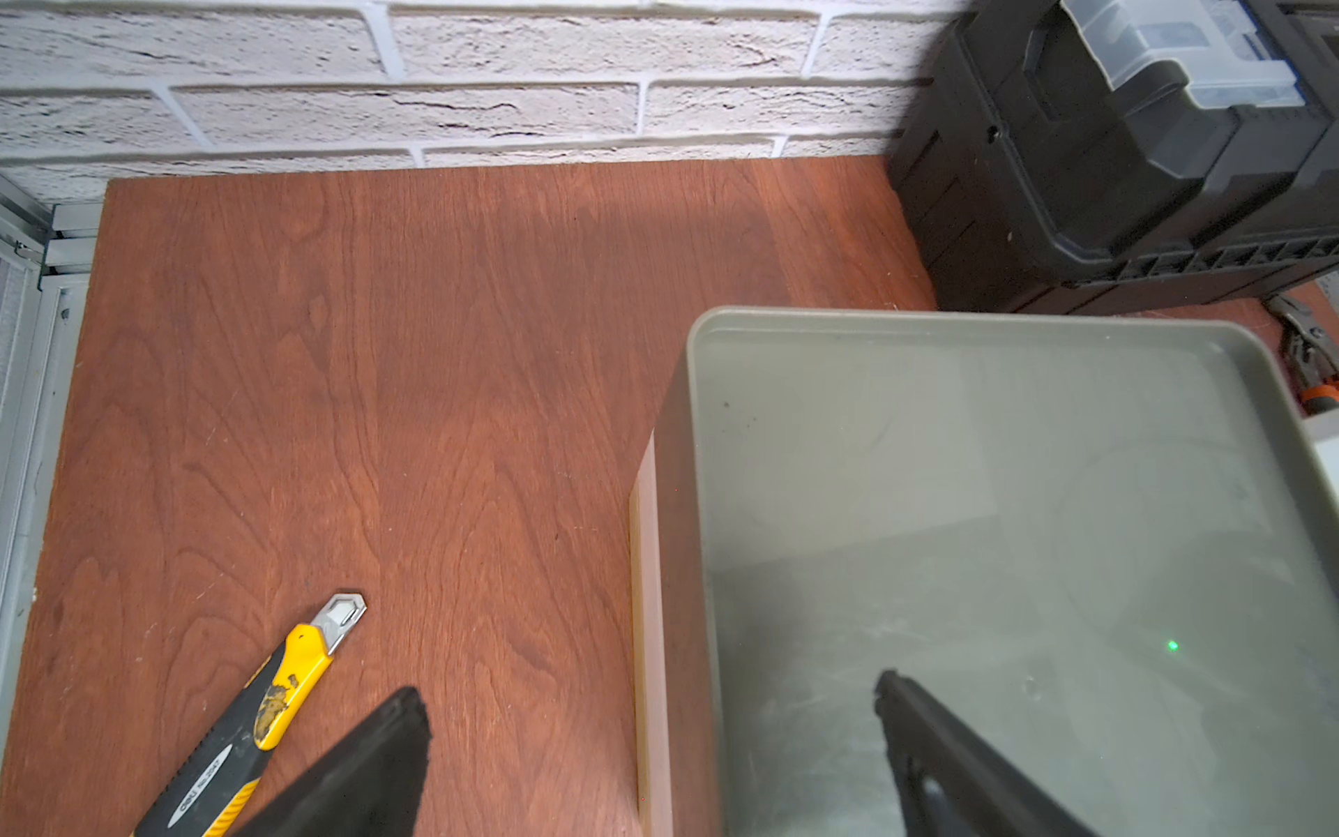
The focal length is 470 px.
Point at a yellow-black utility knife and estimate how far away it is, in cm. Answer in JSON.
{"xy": [211, 789], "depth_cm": 24.5}
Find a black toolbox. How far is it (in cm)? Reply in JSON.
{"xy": [1090, 199], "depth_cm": 29.1}
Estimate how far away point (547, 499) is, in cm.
32.8
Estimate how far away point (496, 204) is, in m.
0.398
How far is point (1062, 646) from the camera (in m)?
0.127
